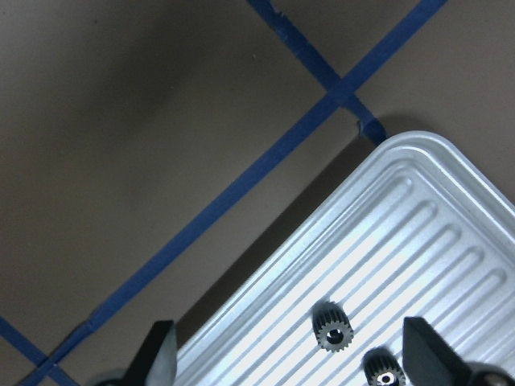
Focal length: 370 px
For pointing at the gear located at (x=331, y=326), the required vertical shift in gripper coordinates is down.
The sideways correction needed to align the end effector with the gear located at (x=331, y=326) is 3.0cm right.
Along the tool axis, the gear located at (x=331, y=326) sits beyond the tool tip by 5.2cm.
